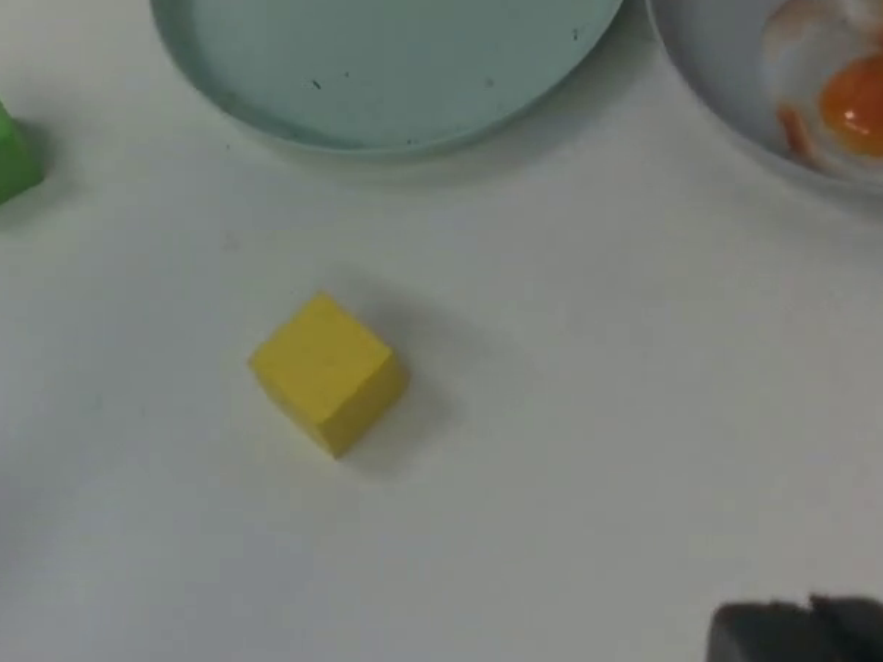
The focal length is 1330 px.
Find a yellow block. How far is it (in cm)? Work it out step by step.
Location: (331, 371)
Endpoints: (284, 327), (376, 419)
Span in the image = sqrt((376 - 284)^2 + (419 - 327)^2) = 130 px
Actual span ≈ 4.4 cm
Depth = focal length * actual span / span in the image = 1330 * 4.4 / 130 = 45.0 cm
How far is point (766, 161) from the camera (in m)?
0.45
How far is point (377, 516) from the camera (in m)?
0.45
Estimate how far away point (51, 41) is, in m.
0.54
